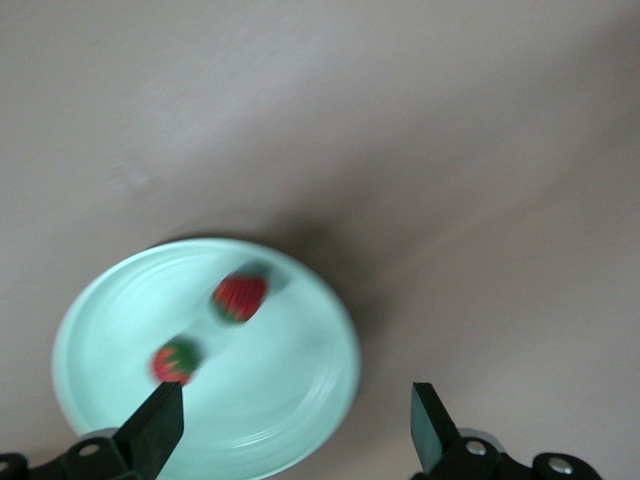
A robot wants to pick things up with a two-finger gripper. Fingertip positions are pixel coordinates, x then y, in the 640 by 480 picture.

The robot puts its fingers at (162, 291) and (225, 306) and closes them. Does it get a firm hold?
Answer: No

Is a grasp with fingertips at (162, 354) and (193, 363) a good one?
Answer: No

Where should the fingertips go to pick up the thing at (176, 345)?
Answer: [[174, 380], [184, 329]]

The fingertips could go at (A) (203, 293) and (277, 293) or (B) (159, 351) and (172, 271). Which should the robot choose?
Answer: A

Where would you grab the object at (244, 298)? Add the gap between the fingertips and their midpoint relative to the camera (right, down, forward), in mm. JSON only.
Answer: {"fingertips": [[199, 284], [279, 306]], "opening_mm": 56, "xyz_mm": [-57, 35, 266]}

